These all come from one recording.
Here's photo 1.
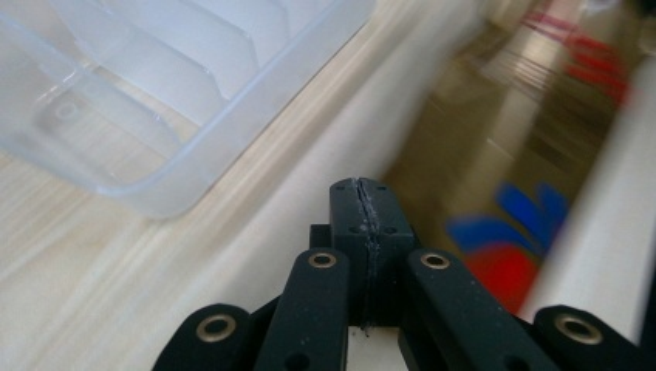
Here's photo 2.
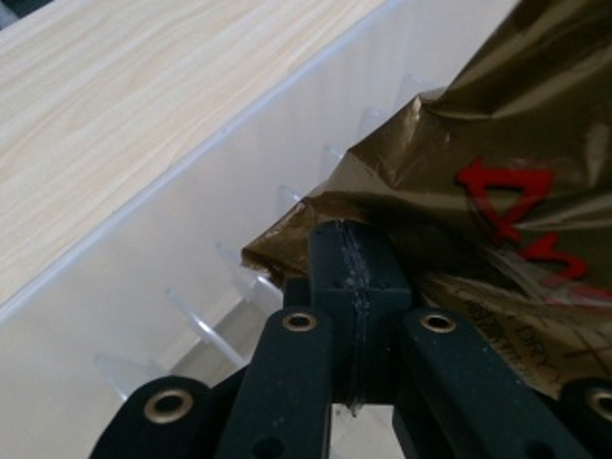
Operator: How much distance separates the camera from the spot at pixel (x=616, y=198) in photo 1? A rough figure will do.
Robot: Maybe 7 inches.
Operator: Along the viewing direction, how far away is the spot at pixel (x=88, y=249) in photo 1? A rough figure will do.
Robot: 7 inches from the camera.
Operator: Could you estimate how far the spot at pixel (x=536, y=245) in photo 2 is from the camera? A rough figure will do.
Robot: Depth: 3 inches.
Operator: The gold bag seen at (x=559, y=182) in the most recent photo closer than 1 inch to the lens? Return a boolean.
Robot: false
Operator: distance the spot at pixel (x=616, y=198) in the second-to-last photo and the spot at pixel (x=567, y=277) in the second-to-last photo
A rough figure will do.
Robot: It's about 2 inches.
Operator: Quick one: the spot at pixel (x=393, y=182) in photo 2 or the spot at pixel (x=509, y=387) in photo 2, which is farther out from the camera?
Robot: The spot at pixel (x=393, y=182) in photo 2 is deeper.
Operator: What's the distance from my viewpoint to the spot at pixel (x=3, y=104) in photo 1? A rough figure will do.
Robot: 8 inches or so.
